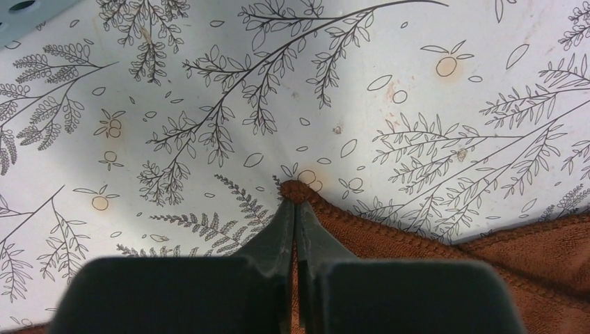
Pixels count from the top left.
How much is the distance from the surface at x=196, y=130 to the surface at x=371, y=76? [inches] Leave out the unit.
3.3

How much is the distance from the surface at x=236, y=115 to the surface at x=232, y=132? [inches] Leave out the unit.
0.3

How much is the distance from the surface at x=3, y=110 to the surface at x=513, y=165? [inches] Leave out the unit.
9.5

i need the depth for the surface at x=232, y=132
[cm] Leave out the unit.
14.1

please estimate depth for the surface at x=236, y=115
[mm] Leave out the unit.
138

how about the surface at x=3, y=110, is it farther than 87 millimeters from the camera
yes

